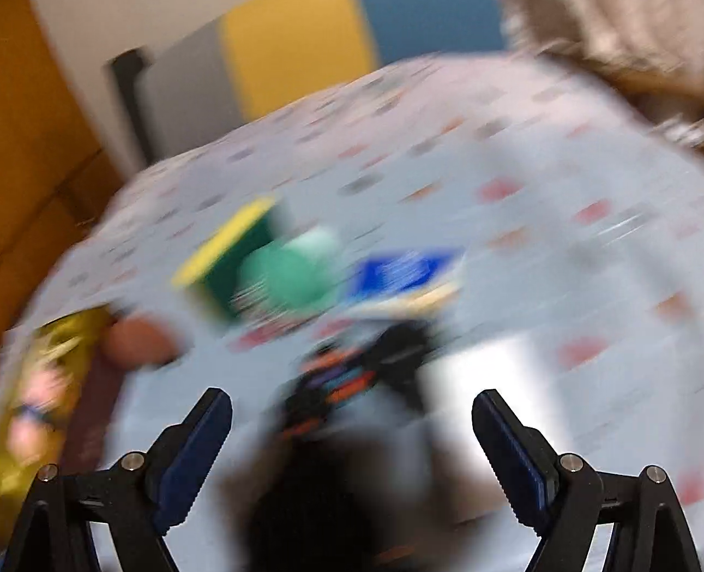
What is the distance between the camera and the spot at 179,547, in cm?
approximately 14.8 centimeters
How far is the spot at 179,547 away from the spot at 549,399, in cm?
approximately 25.3 centimeters
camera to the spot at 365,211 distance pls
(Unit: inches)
approximately 13.2 inches
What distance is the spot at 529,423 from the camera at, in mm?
approximately 159 millimeters
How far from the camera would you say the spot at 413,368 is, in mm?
approximately 179 millimeters
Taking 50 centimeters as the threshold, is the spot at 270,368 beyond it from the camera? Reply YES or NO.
NO
